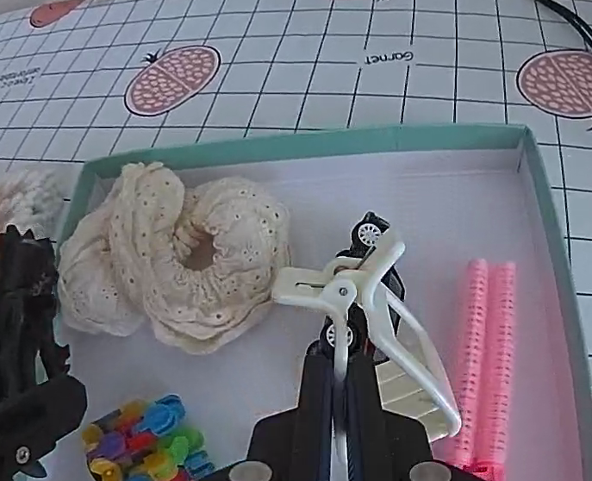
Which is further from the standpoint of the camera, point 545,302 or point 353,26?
point 353,26

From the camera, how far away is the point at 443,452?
6.55 inches

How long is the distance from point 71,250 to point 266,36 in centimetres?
20.1

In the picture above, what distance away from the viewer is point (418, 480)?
75 millimetres

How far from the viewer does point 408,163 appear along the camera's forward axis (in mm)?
250

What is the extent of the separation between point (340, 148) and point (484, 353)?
119mm

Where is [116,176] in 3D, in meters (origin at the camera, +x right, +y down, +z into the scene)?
(-0.096, -0.034, 0.272)

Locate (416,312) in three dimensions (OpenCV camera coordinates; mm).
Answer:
(51, 30, 218)

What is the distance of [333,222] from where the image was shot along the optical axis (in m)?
0.25

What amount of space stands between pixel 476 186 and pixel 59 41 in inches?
14.39

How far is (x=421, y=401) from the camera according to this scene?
0.475 feet

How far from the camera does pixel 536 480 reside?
0.563ft

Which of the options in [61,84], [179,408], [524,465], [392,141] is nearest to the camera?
[524,465]

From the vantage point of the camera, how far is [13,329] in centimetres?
16.7

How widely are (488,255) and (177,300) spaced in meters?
0.14

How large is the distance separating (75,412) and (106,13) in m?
0.37

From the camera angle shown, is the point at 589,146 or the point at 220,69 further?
the point at 220,69

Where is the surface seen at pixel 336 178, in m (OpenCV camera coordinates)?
(0.020, -0.031, 0.259)

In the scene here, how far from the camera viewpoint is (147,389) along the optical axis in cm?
22.3

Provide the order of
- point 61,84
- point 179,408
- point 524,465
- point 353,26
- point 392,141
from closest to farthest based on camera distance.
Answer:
point 524,465
point 179,408
point 392,141
point 353,26
point 61,84

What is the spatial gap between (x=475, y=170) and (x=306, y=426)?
191 millimetres

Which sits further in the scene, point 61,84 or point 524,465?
point 61,84

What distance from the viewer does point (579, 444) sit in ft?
0.53
